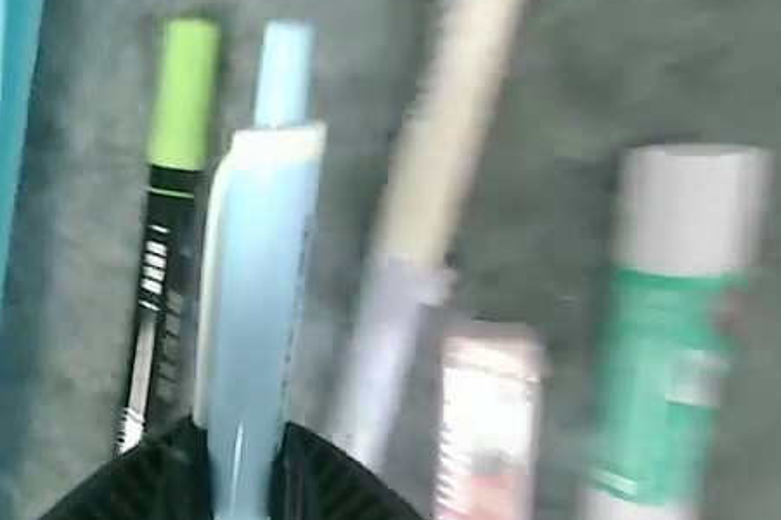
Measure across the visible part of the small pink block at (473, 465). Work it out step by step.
Real span: about 1.9 cm
Endpoints: (437, 463), (534, 469)
Apparent span = sqrt((534 - 437)^2 + (469 - 463)^2) = 97 px
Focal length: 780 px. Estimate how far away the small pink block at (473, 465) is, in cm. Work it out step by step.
Depth = focal length * real span / apparent span = 780 * 1.9 / 97 = 15.3 cm
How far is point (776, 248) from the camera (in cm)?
15.7
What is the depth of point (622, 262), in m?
0.15
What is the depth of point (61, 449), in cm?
17.5
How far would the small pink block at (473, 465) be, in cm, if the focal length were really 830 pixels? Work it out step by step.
Depth = focal length * real span / apparent span = 830 * 1.9 / 97 = 16.3 cm
